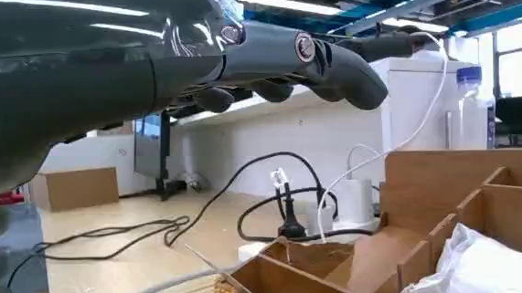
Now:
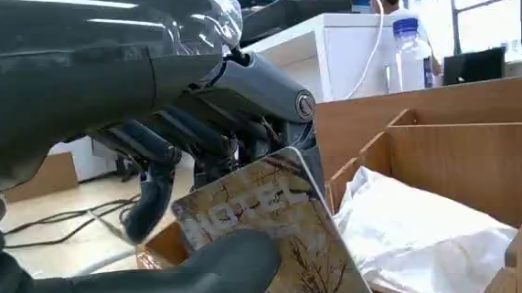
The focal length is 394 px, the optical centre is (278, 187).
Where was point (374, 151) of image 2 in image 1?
[470, 207]
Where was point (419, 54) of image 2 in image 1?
[482, 102]
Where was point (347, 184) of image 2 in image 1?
[446, 241]
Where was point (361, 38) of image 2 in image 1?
[424, 83]
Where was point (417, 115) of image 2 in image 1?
[511, 174]
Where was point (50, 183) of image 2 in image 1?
[93, 197]
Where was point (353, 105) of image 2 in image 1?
[439, 157]
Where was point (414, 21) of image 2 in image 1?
[478, 69]
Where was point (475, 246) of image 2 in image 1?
out of view
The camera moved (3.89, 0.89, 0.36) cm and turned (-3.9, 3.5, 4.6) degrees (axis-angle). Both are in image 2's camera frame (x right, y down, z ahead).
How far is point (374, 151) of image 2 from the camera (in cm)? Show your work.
In image 1: (470, 207)
Lens distortion: small
Without the rotation = (470, 207) rotated by (3.9, -3.5, -4.6) degrees = (441, 166)
Parallax in x = 441 - 374 = 67 px
Pixels from centre = 441 - 278 = 163 px
Depth = (focal length * move right - pixels from centre * move ahead) / parallax = (394 * 3.89 - 163 * 0.36) / 67 = (1532.66 - 58.68) / 67 = 1473.98 / 67 = 22.0 cm
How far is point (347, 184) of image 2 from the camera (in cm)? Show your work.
In image 1: (446, 241)
Lens distortion: small
Without the rotation = (446, 241) rotated by (3.9, -3.5, -4.6) degrees = (420, 201)
Parallax in x = 420 - 347 = 73 px
Pixels from centre = 420 - 278 = 142 px
Depth = (focal length * move right - pixels from centre * move ahead) / parallax = (394 * 3.89 - 142 * 0.36) / 73 = (1532.66 - 51.12) / 73 = 1481.54 / 73 = 20.3 cm
